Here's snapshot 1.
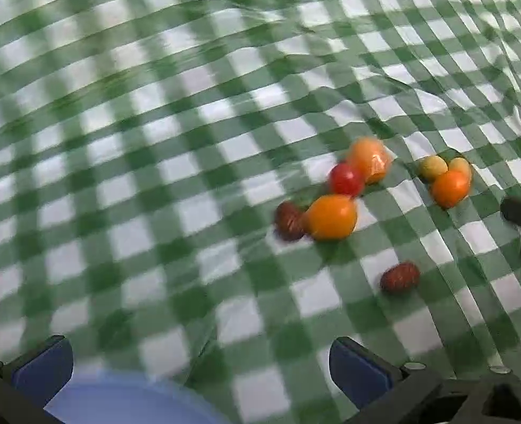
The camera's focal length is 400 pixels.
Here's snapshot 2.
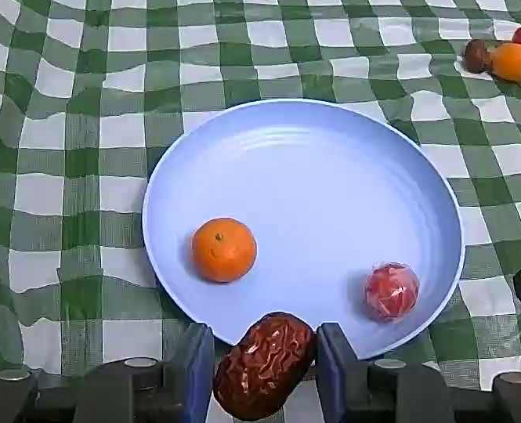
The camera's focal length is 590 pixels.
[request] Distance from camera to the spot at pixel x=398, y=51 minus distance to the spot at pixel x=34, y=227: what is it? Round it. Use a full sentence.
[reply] The extra depth of the spot at pixel x=398, y=51 over the spot at pixel x=34, y=227 is 15 cm.
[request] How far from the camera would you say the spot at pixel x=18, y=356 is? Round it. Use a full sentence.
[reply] Along the camera's viewing axis, the spot at pixel x=18, y=356 is 27 cm out.
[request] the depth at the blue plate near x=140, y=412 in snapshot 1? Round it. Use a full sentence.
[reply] The blue plate near x=140, y=412 in snapshot 1 lies at roughly 22 cm from the camera.
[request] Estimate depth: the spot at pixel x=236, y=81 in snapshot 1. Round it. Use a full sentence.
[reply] The depth at the spot at pixel x=236, y=81 in snapshot 1 is 43 cm.
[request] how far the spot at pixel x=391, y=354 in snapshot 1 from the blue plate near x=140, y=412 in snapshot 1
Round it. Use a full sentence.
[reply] The distance from the spot at pixel x=391, y=354 in snapshot 1 to the blue plate near x=140, y=412 in snapshot 1 is 17 cm.
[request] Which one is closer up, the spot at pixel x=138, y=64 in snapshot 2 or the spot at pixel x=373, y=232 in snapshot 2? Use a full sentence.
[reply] Of the spot at pixel x=138, y=64 in snapshot 2 and the spot at pixel x=373, y=232 in snapshot 2, the camera is closer to the spot at pixel x=373, y=232 in snapshot 2.
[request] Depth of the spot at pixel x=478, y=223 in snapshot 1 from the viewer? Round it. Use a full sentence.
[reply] The distance between the camera and the spot at pixel x=478, y=223 in snapshot 1 comes out to 32 cm.
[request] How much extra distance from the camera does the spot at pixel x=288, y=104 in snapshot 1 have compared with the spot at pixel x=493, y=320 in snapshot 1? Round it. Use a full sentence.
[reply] Seen from the camera, the spot at pixel x=288, y=104 in snapshot 1 lies further off than the spot at pixel x=493, y=320 in snapshot 1 by about 15 cm.
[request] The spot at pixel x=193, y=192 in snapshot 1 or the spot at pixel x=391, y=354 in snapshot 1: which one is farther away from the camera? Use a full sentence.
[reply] Given the spot at pixel x=193, y=192 in snapshot 1 and the spot at pixel x=391, y=354 in snapshot 1, the farther one from the lens is the spot at pixel x=193, y=192 in snapshot 1.
